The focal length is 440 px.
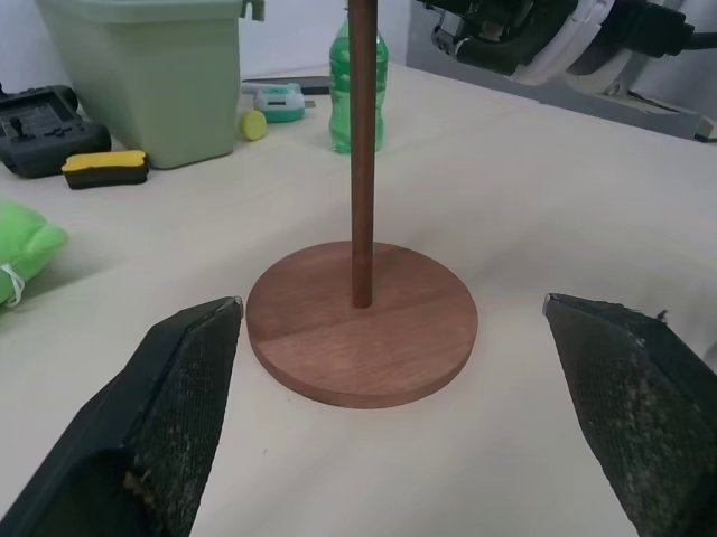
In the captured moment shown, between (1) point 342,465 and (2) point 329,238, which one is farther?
(2) point 329,238

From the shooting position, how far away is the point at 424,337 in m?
0.25

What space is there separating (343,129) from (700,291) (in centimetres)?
34.8

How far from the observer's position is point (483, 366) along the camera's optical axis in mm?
251

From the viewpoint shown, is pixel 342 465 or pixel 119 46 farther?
pixel 119 46

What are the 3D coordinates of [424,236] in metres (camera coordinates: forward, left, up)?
(0.356, -0.053, 0.027)

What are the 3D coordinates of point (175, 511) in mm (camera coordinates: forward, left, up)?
(66, 27, -36)

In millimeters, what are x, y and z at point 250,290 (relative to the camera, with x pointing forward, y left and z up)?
(300, 73, -14)

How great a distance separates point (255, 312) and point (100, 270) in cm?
13.5

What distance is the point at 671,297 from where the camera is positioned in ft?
1.00

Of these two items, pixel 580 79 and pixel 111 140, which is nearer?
pixel 580 79

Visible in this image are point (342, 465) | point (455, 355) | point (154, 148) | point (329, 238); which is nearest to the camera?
point (342, 465)

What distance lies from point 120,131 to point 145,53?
0.386 feet

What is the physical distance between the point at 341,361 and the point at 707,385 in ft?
0.61

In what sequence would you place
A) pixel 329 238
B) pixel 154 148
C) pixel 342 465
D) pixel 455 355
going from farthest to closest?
pixel 154 148 → pixel 329 238 → pixel 455 355 → pixel 342 465

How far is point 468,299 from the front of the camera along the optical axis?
0.28 m

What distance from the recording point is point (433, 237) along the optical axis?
1.169ft

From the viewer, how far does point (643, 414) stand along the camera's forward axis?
0.224 feet

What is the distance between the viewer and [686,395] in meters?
0.06

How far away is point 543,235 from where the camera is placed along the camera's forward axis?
1.195 feet

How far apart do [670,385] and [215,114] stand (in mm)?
459

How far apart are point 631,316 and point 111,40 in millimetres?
423

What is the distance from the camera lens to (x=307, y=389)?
0.746ft
